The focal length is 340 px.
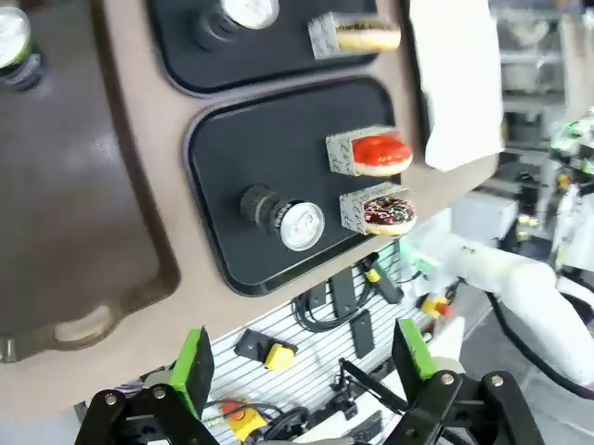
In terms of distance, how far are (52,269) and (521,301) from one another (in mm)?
850

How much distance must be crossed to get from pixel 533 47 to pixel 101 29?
2.557 meters

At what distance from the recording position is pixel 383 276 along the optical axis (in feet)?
2.619

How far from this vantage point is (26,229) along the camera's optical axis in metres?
0.284

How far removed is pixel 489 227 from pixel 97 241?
2.316m

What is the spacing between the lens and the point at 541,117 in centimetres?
182.8

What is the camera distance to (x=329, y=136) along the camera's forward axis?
0.465 meters

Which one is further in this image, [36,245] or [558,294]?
[558,294]

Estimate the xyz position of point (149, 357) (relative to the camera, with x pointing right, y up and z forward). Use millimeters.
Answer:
(-201, -179, 408)

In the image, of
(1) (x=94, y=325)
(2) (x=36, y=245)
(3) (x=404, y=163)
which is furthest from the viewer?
(3) (x=404, y=163)

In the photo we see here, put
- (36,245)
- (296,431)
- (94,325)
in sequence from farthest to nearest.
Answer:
(296,431), (94,325), (36,245)

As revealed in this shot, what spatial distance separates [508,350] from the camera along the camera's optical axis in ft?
10.741

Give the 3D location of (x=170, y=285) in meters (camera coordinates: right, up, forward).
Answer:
(-0.152, -0.070, 0.383)

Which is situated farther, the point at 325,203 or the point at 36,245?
the point at 325,203

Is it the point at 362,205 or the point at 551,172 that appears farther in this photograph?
the point at 551,172

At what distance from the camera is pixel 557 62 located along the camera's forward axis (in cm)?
158.0

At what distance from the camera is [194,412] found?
0.341 ft

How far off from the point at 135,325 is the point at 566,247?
275.2 centimetres

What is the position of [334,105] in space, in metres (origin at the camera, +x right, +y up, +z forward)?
(0.054, 0.174, 0.458)

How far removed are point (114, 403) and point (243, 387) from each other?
695 millimetres

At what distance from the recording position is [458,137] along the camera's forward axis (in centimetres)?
59.7

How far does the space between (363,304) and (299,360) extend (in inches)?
8.50

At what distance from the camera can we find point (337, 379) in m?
0.813
